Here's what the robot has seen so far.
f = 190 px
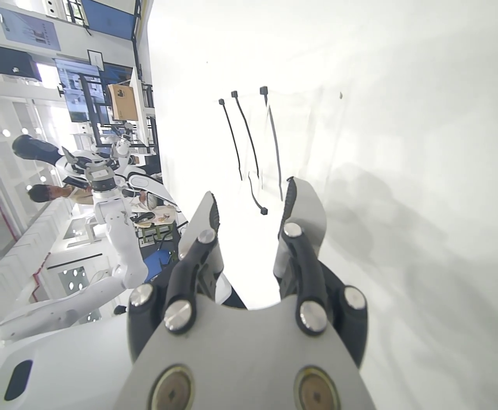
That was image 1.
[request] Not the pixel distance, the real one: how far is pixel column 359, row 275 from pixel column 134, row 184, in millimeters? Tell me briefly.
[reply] Roughly 2136 millimetres in a straight line.
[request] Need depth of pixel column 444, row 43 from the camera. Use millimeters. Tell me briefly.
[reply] About 77 millimetres from the camera.
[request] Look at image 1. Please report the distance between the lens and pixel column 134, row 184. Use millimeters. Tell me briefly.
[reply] 1809 millimetres, roughly.
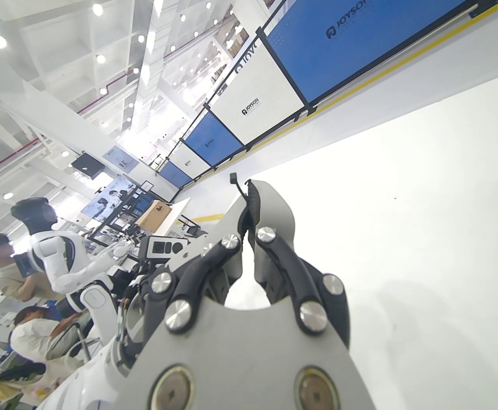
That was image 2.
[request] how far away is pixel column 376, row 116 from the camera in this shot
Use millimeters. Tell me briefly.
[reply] Around 1426 millimetres.
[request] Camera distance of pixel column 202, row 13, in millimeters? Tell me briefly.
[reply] Maybe 4896 millimetres.
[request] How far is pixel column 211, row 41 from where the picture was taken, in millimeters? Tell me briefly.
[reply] 5317 millimetres.
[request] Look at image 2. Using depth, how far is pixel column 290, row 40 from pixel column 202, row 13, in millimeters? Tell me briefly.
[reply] Best guess: 4936 millimetres.
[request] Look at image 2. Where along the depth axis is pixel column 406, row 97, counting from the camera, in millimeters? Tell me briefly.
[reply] Somewhere near 1324 millimetres.
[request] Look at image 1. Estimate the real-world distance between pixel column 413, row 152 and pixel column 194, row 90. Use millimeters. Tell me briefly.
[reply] Roughly 353 millimetres.
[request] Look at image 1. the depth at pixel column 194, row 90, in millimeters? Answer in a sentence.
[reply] I'd say 330 millimetres.
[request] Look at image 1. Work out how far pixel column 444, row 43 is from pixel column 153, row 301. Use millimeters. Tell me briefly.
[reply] 164 millimetres or so.
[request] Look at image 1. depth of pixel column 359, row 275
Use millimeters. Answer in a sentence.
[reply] That's 126 millimetres.
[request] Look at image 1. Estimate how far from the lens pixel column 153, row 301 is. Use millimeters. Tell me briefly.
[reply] Looks like 66 millimetres.
